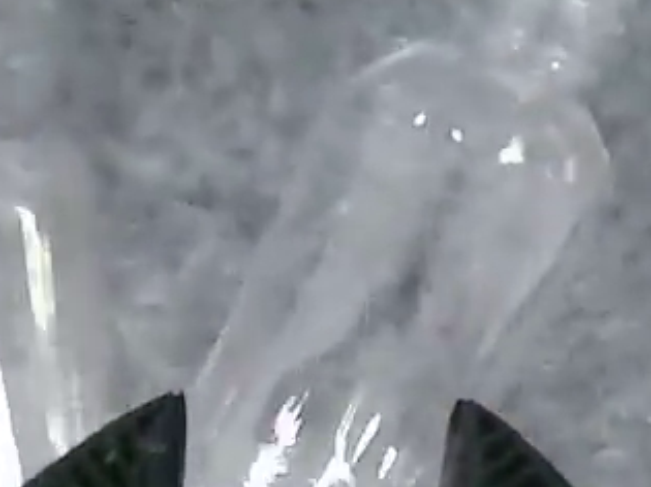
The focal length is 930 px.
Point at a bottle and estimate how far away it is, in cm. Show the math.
Pixel: (453, 172)
Opposite edges: (267, 233), (484, 360)
Size in pixels = sqrt((484 - 267)^2 + (360 - 233)^2) = 251 px
Physical size ≈ 4.5 cm
Depth = focal length * physical size / size in pixels = 930 * 4.5 / 251 = 16.7 cm
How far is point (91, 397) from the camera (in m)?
0.176
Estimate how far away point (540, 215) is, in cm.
15.6
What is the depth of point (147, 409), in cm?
12.5
